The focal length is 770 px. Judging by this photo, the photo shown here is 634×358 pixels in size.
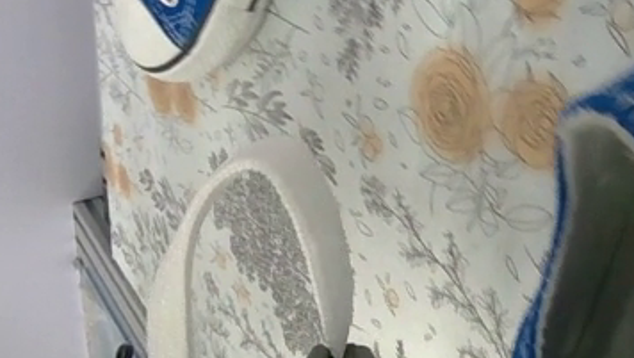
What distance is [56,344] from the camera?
2.858ft

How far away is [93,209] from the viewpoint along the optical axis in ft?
2.56

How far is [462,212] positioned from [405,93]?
50 mm

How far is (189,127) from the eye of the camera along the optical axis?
47.7 centimetres

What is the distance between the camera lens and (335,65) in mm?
325

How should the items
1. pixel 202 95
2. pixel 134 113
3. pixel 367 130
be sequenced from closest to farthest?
pixel 367 130, pixel 202 95, pixel 134 113

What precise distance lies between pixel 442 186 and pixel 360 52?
6.5cm

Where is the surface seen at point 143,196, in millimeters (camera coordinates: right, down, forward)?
(-130, 15, 588)

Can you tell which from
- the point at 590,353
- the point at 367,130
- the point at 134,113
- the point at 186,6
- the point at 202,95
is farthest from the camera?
the point at 134,113

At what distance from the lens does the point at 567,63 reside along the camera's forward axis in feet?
0.73

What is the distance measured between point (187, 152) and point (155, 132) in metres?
0.05

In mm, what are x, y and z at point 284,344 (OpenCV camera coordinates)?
(-18, 93, 426)

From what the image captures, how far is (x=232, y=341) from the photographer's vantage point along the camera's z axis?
49.3 cm

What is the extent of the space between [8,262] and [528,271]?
657mm

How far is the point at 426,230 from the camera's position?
294 millimetres

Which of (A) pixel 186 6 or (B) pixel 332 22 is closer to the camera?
(B) pixel 332 22

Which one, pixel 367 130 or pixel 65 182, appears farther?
pixel 65 182

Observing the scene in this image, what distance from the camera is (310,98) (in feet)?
1.14

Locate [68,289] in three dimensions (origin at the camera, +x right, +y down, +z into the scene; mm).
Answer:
(-270, 121, 842)

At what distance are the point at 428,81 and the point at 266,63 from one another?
0.12m

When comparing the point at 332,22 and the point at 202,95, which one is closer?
the point at 332,22

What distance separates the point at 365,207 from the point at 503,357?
9.0 centimetres

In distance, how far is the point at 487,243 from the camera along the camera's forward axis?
0.27 m
